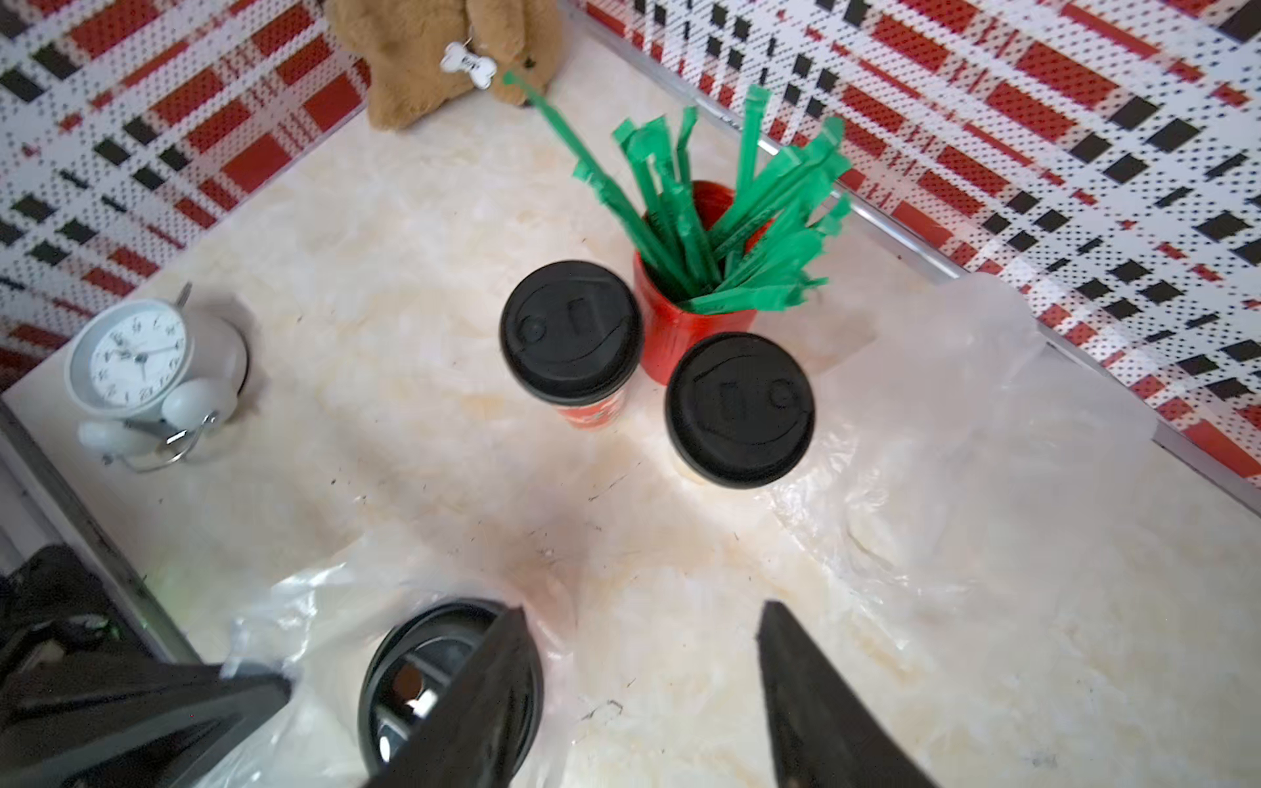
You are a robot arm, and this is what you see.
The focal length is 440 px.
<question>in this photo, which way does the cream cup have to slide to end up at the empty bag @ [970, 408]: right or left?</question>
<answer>right</answer>
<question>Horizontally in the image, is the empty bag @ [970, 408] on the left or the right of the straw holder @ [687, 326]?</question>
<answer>right</answer>
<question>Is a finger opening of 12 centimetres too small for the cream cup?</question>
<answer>no</answer>
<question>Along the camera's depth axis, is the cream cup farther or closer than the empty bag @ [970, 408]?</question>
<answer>closer</answer>
